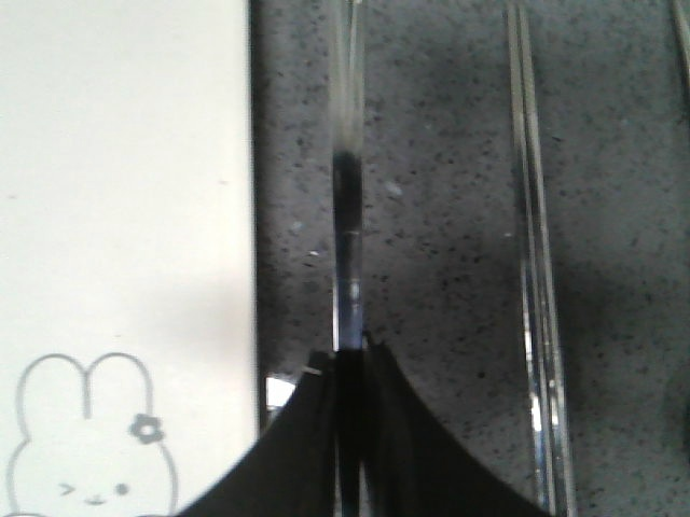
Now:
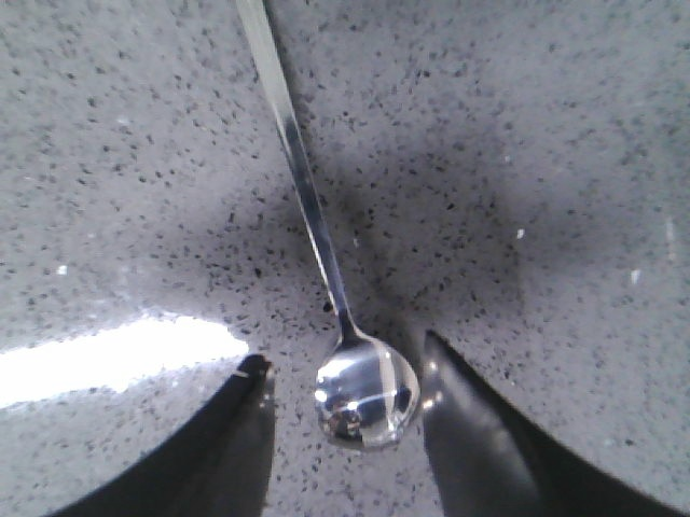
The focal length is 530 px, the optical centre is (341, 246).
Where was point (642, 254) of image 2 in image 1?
out of view
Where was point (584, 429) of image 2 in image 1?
out of view
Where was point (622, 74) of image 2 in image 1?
out of view
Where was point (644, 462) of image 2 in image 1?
out of view
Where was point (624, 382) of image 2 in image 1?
out of view
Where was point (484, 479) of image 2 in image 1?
on the gripper
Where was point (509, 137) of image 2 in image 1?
out of view
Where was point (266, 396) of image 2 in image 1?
on the gripper
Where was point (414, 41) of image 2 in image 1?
out of view
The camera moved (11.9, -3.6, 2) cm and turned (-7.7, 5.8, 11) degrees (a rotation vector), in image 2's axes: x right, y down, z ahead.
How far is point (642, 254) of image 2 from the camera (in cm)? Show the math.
Match in image 1: out of view, so can't triangulate
Depth ≈ 19.9 cm
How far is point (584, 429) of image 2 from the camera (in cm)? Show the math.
Match in image 1: out of view, so can't triangulate
Depth ≈ 20.3 cm
